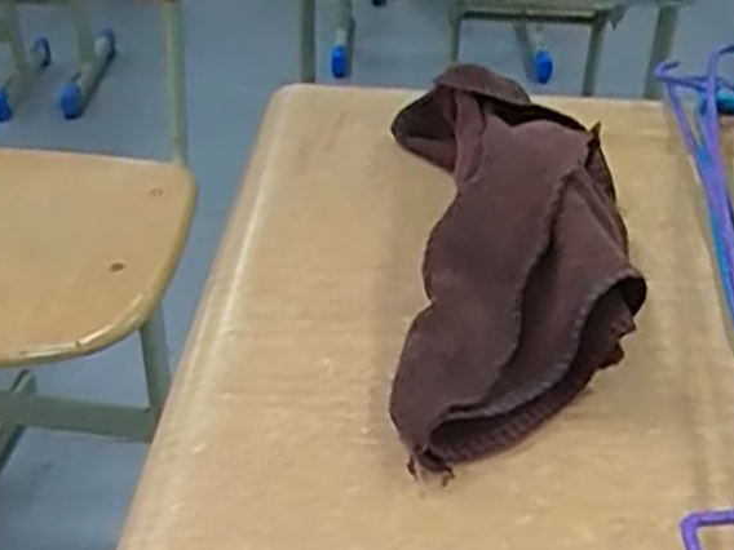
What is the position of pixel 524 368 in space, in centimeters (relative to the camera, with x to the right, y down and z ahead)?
(5.1, 3.1, 33.0)

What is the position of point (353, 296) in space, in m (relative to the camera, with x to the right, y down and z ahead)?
(-0.005, 0.008, 0.392)

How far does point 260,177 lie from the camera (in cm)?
47.9

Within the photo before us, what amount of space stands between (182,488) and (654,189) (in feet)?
0.863

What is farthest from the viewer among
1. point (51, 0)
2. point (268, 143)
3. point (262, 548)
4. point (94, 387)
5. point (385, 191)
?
point (51, 0)

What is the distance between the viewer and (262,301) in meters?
0.390

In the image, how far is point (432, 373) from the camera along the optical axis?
33.0 centimetres

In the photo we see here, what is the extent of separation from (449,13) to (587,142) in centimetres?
144.6

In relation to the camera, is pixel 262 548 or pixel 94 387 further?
pixel 94 387

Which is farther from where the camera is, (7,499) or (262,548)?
(7,499)

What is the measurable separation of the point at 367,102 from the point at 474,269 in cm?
19.6

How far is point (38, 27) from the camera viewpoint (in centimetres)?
183.3

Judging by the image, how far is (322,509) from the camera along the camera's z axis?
30.4 centimetres

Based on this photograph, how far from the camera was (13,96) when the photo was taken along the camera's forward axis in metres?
1.848

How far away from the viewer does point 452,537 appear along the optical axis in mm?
296

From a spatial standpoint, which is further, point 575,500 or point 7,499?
point 7,499

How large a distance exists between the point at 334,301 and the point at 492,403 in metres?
0.089

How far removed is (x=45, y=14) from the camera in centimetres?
178.5

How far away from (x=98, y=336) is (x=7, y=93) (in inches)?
42.83

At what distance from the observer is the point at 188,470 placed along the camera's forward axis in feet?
1.038

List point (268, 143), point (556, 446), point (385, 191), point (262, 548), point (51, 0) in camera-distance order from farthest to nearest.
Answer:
point (51, 0) > point (268, 143) > point (385, 191) > point (556, 446) > point (262, 548)

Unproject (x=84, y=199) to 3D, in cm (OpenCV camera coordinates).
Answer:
(-29.9, -8.0, 105.7)

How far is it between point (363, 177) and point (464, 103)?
6.0cm
